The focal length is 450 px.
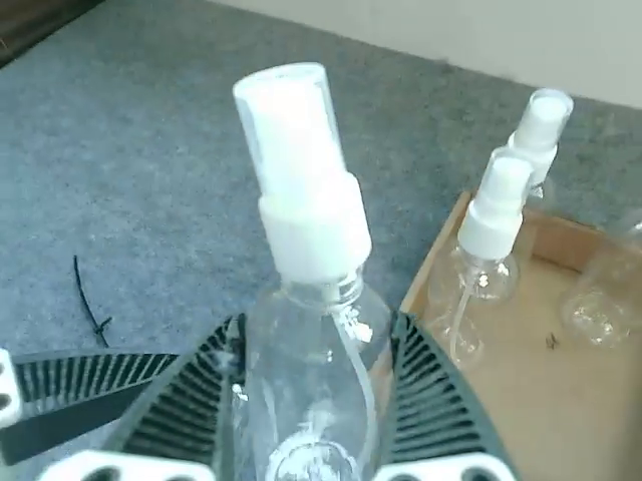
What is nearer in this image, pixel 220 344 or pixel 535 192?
pixel 220 344

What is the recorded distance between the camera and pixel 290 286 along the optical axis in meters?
0.102

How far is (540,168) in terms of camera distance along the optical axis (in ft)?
0.679

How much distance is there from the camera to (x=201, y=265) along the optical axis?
33.2 cm

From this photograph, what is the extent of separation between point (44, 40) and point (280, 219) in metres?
0.610

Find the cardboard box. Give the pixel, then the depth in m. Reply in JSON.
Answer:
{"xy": [522, 402], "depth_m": 0.253}

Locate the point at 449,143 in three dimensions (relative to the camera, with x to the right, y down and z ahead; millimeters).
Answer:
(97, -80, 373)

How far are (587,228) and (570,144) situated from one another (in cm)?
11.7

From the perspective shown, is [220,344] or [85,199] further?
[85,199]

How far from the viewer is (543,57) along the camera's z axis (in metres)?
0.380

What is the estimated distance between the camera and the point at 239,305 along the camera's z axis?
1.015 ft

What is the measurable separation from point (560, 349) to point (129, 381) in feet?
0.768

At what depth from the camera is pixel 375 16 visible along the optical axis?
0.439 metres

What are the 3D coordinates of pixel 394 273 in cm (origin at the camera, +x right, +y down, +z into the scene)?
(4.3, 2.2, 31.0)

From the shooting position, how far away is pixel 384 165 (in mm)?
367

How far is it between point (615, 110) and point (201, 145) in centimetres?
35.1

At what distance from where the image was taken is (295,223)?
0.092m

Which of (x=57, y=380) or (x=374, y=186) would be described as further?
(x=374, y=186)
